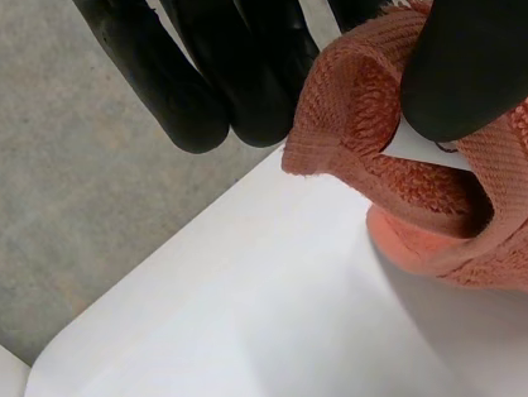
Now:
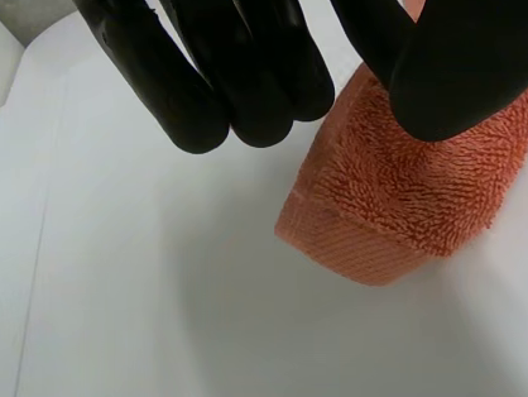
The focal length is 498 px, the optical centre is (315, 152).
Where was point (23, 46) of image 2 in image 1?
[29, 365]
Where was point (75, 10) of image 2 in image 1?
[71, 319]
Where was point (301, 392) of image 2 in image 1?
out of view
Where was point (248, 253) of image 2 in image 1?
out of view
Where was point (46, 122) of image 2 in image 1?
out of view
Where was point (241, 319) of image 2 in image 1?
out of view
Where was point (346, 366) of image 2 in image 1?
out of view
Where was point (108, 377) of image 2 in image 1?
out of view
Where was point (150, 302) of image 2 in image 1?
out of view
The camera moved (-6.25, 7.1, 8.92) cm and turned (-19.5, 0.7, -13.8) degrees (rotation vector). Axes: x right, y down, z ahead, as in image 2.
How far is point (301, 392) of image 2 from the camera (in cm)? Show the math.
Match in image 1: out of view, so can't triangulate
Estimated depth ≈ 14.5 cm
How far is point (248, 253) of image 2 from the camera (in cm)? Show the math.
Match in image 1: out of view, so can't triangulate
Estimated depth ≈ 19.1 cm
